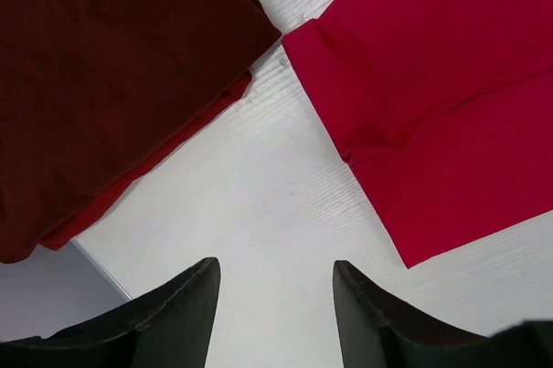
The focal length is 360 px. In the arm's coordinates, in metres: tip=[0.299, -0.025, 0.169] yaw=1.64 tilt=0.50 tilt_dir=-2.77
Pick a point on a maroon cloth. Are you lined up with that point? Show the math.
Maroon cloth: at (104, 78)
Going straight down, the gripper lands at: (314, 171)
Error right in the picture ≈ -0.136 m
Error up in the picture ≈ 0.072 m
Picture right, in the arm's axes = (cos(yaw), sin(yaw)) = (cos(1.64), sin(1.64)) = (-0.069, 0.998)
Picture up, in the arm's axes = (-sin(yaw), cos(yaw)) = (-0.998, -0.069)
Move = error right · picture right + error up · picture up = -0.136 · (-0.069, 0.998) + 0.072 · (-0.998, -0.069) = (-0.062, -0.141) m
Target = tip + move = (0.299, -0.025) + (-0.062, -0.141) = (0.237, -0.166) m
Distance to move = √((-0.062)² + (-0.141)²) = 0.154 m
Lined up (within 0.02 m)? 0.154 ≥ 0.02, so no
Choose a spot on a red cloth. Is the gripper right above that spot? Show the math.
Red cloth: at (450, 100)
Going straight down, the gripper lands at: (314, 171)
Error right in the picture ≈ 0.093 m
Error up in the picture ≈ 0.057 m
Picture right, in the arm's axes = (cos(yaw), sin(yaw)) = (cos(1.64), sin(1.64)) = (-0.069, 0.998)
Picture up, in the arm's axes = (-sin(yaw), cos(yaw)) = (-0.998, -0.069)
Move = error right · picture right + error up · picture up = 0.093 · (-0.069, 0.998) + 0.057 · (-0.998, -0.069) = (-0.063, 0.089) m
Target = tip + move = (0.299, -0.025) + (-0.063, 0.089) = (0.236, 0.064) m
Distance to move = √((-0.063)² + 0.089²) = 0.109 m
Lined up (within 0.02 m)? 0.109 ≥ 0.02, so no
